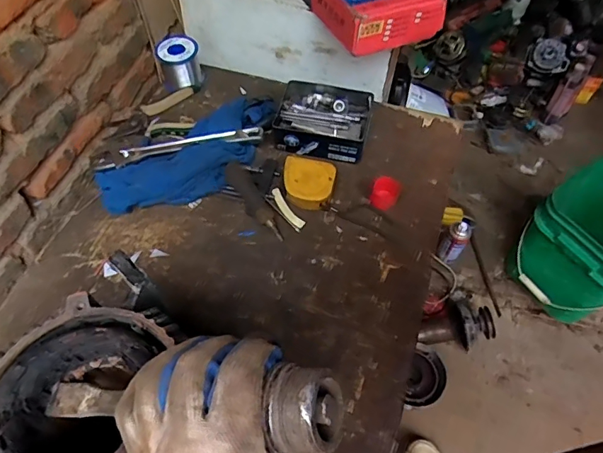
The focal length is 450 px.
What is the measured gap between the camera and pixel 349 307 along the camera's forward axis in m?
0.53

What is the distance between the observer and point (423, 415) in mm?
1132

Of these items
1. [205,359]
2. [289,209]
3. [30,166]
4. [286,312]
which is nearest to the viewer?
[205,359]

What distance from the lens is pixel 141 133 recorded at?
63.8cm

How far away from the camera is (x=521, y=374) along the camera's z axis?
117.8 centimetres

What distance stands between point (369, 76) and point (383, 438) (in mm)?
490

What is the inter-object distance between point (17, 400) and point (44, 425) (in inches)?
1.40

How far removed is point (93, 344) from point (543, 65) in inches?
49.63

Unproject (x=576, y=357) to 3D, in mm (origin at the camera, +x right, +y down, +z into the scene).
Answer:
(708, 338, 1167)

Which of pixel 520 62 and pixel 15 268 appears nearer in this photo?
pixel 15 268

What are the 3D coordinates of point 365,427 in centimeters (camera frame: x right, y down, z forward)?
(6.6, 20.6, 46.4)

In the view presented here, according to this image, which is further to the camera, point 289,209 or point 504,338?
point 504,338

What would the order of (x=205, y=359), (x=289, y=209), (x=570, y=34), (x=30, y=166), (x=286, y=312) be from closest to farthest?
(x=205, y=359) → (x=286, y=312) → (x=289, y=209) → (x=30, y=166) → (x=570, y=34)

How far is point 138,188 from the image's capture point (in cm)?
57.3

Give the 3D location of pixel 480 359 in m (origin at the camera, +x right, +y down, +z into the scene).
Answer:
(0.477, 0.356, 1.210)

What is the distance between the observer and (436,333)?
120.6cm

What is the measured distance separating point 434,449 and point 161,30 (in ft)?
3.63

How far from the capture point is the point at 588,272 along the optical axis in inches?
39.20

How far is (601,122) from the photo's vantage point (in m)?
1.23

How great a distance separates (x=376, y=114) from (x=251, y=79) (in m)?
0.20

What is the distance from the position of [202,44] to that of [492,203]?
3.132ft

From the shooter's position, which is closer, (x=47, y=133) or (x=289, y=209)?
(x=289, y=209)

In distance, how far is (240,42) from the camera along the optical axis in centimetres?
69.1
